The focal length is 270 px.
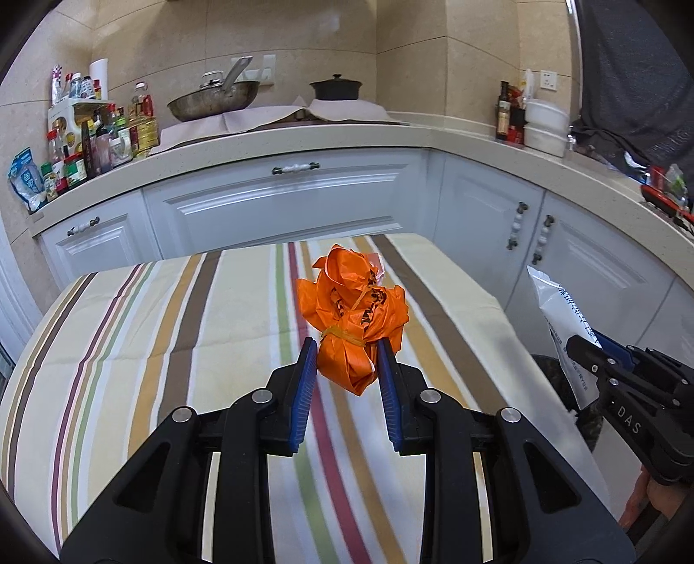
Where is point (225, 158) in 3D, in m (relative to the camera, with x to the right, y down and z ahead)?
(-0.275, -0.274, 0.511)

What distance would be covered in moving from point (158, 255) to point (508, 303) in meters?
0.914

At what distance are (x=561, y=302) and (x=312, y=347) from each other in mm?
194

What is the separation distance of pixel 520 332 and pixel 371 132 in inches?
25.17

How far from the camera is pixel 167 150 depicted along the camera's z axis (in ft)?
1.566

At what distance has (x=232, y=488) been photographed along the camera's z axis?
42 millimetres

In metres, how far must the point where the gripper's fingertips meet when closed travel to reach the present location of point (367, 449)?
0.102

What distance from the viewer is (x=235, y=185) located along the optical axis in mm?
570

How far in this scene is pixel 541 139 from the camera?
650mm

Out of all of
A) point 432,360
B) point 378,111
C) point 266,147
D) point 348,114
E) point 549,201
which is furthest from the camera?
point 378,111

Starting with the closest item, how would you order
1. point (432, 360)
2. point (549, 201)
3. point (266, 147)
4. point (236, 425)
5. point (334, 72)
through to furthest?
point (236, 425) < point (432, 360) < point (549, 201) < point (266, 147) < point (334, 72)

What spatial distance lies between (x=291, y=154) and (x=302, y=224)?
0.191 meters

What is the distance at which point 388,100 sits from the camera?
3.240 ft

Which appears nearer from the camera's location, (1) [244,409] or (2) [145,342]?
(1) [244,409]

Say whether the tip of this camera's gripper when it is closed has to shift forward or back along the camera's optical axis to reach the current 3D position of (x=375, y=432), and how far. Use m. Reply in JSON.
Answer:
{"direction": "forward", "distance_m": 0.054}

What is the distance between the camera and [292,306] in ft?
1.014

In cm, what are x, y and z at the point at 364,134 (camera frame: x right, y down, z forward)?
(4.1, -36.9, 60.6)

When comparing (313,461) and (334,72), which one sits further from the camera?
(334,72)

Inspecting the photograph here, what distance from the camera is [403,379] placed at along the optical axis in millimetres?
88

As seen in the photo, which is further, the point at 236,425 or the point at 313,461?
the point at 313,461

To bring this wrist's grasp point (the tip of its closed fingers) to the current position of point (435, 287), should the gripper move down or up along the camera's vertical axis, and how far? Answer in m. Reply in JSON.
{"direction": "up", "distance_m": 0.025}

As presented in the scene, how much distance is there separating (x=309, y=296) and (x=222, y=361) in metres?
0.154

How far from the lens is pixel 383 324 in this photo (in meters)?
0.121

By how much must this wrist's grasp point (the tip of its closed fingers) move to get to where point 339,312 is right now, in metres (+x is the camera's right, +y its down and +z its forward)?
(-0.004, -0.019, 0.002)

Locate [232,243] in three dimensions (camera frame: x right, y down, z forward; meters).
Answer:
(-0.298, -0.096, 0.642)

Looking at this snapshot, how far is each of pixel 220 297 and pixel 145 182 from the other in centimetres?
40.7

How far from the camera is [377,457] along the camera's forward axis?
16.7 cm
